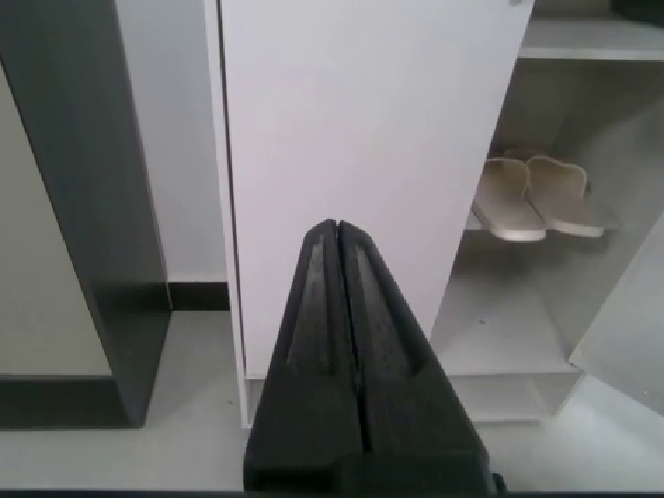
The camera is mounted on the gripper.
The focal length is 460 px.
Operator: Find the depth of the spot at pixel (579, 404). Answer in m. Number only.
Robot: 0.815
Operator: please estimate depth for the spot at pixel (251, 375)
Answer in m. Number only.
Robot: 0.627
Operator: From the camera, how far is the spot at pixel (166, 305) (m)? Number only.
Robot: 0.848
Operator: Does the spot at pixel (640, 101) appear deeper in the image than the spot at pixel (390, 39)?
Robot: yes
